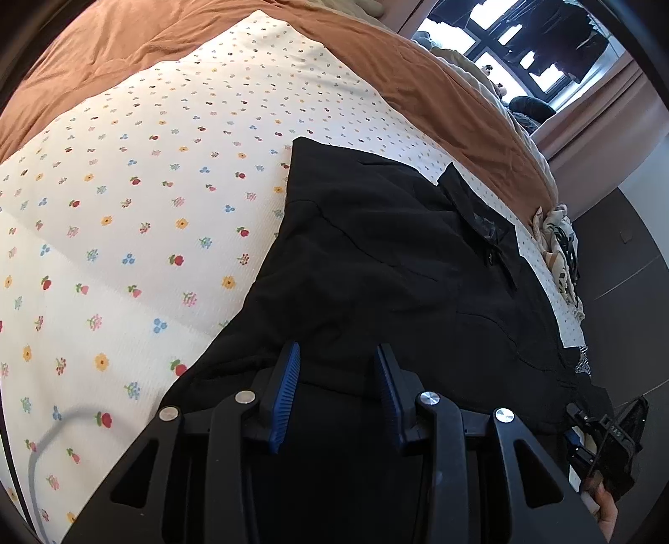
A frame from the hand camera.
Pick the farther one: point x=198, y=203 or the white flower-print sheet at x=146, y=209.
point x=198, y=203
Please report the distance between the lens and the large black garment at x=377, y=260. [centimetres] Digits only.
15.2
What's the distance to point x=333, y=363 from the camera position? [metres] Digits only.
0.111
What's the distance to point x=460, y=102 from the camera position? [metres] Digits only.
0.431
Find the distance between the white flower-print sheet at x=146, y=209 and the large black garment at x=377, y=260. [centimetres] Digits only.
13.8
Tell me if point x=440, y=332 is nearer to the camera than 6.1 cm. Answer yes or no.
no
